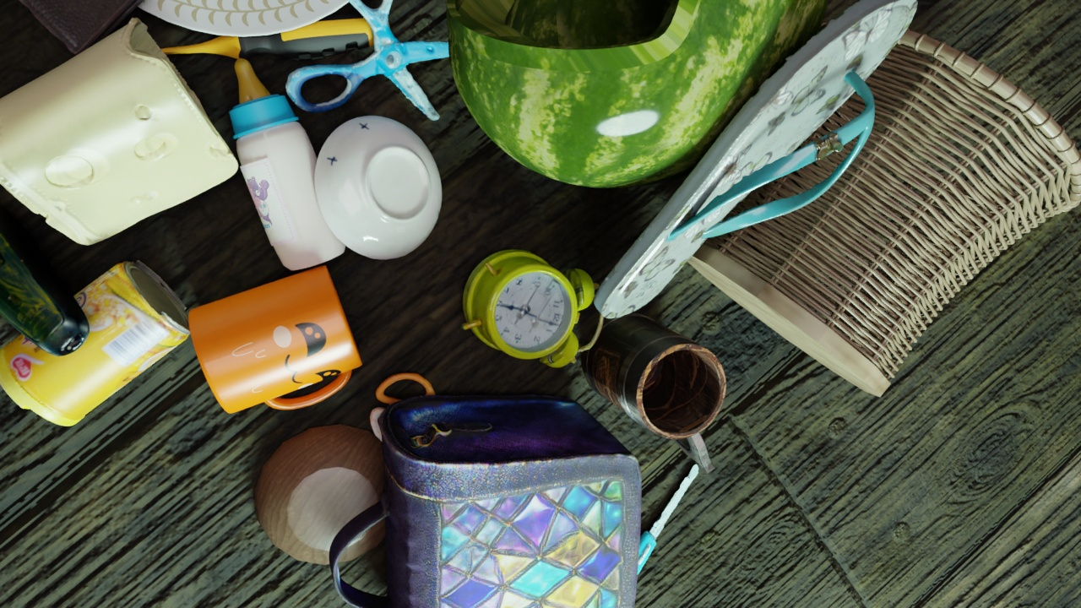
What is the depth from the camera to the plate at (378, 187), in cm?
55.5
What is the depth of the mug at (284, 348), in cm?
56.1
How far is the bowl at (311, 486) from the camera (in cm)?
60.7
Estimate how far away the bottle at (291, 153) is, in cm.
54.0
